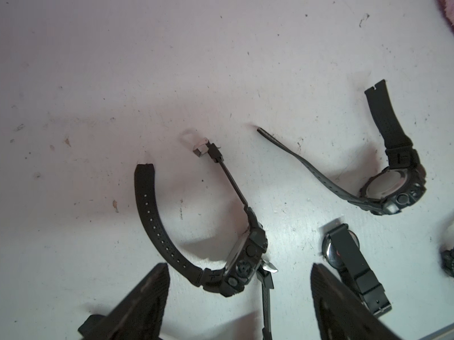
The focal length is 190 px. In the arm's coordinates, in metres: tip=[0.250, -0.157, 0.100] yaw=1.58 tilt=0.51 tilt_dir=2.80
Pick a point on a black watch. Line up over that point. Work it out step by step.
Black watch: at (245, 258)
Going straight down, the gripper lands at: (220, 225)
Gap right in the image ≈ 0.014 m
Gap up in the image ≈ -0.010 m
Image right, in the arm's axes = (cos(yaw), sin(yaw)) = (cos(1.58), sin(1.58)) = (-0.009, 1.000)
Image up, in the arm's axes = (-sin(yaw), cos(yaw)) = (-1.000, -0.009)
Move = gap right · image right + gap up · image up = 0.014 · (-0.009, 1.000) + (-0.010) · (-1.000, -0.009) = (0.010, 0.014) m
Target = tip + move = (0.250, -0.157) + (0.010, 0.014) = (0.260, -0.143) m
Length of the move = √(0.010² + 0.014²) = 0.017 m
Lined up before the move (within 0.02 m)? 0.017 < 0.02, so yes
